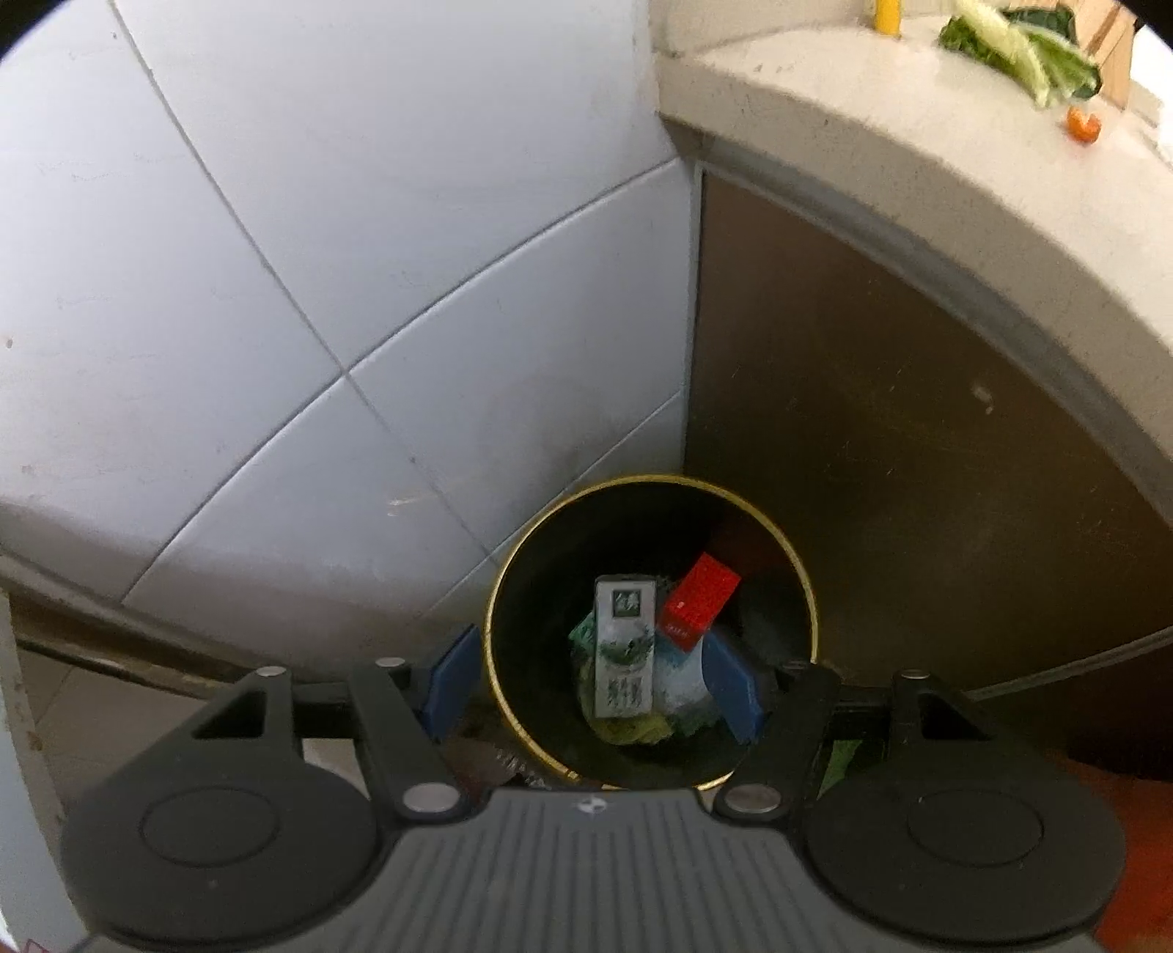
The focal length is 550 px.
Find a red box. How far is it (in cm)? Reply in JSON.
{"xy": [697, 591], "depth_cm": 44.7}
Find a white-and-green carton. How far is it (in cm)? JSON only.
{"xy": [624, 646], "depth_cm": 47.6}
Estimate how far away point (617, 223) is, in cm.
27.7
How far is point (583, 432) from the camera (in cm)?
41.3
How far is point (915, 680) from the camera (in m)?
0.084
